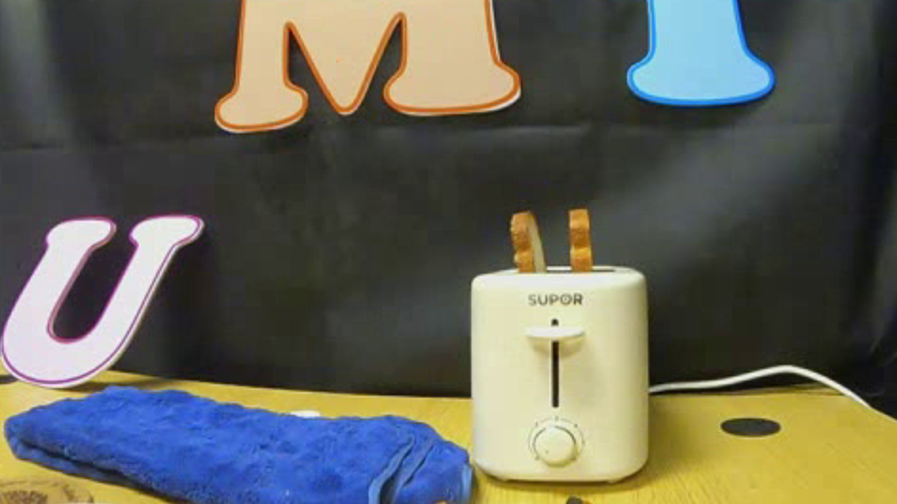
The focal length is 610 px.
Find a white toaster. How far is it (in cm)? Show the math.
Pixel: (557, 322)
Edges: (472, 373), (647, 373)
Span in pixels = 647 - 472 = 175 px
True span ≈ 12.7 cm
Distance from the camera = focal length × true span / span in pixels = 610 × 12.7 / 175 = 44.3 cm
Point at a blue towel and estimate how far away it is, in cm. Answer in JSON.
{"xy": [337, 470], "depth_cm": 37.5}
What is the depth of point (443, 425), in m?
0.611
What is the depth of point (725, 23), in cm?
63.1
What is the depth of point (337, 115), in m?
0.702
